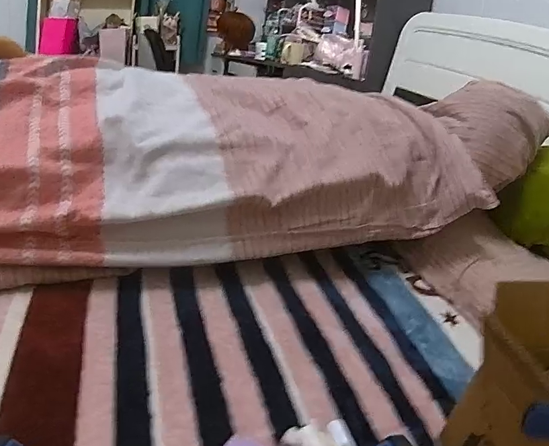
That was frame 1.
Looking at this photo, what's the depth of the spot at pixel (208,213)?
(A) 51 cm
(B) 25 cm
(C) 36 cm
A

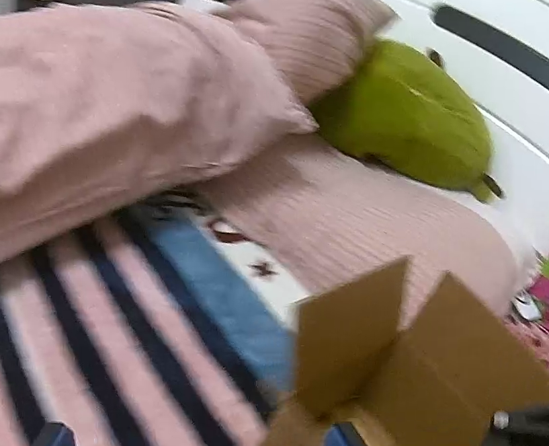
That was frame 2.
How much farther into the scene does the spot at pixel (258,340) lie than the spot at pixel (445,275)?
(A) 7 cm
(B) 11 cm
B

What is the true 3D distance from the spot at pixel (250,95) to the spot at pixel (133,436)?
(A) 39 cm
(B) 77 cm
A

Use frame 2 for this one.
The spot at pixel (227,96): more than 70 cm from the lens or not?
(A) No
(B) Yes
A

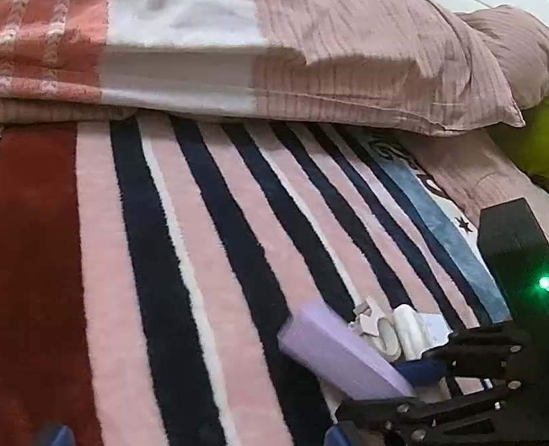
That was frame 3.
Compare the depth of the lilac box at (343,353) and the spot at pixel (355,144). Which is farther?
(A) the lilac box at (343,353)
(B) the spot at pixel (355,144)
B

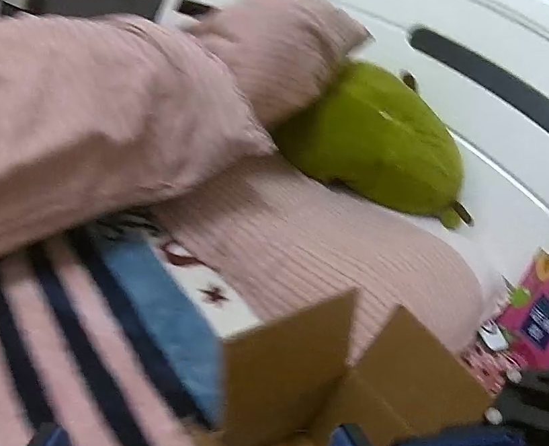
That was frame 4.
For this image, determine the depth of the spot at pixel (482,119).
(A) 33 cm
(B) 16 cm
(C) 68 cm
C

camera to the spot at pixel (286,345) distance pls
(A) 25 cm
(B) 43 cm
A

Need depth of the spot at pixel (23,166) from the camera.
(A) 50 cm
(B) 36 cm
B

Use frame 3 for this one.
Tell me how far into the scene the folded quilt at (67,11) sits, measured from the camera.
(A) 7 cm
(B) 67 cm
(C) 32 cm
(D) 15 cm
C

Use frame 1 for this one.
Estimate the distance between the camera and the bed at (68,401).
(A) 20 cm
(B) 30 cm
B

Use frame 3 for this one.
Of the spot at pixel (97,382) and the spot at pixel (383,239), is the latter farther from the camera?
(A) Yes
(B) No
A

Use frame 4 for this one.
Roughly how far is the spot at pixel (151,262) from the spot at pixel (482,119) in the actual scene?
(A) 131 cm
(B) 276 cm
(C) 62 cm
C

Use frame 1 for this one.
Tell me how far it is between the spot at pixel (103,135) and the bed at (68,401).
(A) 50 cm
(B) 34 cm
B

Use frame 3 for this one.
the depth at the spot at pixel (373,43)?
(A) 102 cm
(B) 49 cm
B

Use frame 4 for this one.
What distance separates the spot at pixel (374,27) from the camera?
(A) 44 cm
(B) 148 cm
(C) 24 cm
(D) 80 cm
D

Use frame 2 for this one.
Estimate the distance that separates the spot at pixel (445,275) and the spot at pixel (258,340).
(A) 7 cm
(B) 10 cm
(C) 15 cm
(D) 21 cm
D

